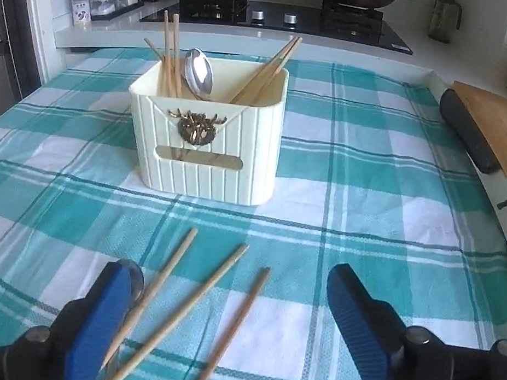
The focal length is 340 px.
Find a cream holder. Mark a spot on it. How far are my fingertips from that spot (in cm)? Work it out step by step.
Where the fingertips would meet: pixel (229, 268), depth ≈ 12.9 cm
Cream holder: pixel (211, 141), depth ≈ 33.1 cm
Ahead = object depth - fingertip depth = 33.1 - 12.9 = 20.2 cm
Right of the fingertips ≈ -1.7 cm
Down from the fingertips ≈ -7.0 cm
Distance = sqrt(ahead^2 + right^2 + down^2) = sqrt(20.2^2 + (-1.7)^2 + (-7.0)^2) = 21.4 cm
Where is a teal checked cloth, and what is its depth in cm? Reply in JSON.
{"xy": [302, 294], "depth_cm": 28.7}
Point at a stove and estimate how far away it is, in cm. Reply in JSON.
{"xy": [275, 16], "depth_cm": 90.7}
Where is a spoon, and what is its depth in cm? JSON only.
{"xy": [111, 371], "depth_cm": 22.1}
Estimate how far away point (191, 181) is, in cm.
37.2
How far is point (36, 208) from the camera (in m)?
0.360
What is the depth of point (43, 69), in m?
0.847
